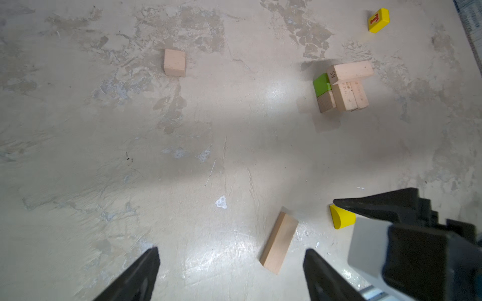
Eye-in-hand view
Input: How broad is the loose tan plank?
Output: 3.1 cm
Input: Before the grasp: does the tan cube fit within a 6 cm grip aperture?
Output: yes
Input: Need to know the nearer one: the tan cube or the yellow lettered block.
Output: the tan cube
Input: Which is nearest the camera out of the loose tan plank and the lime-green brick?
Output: the loose tan plank
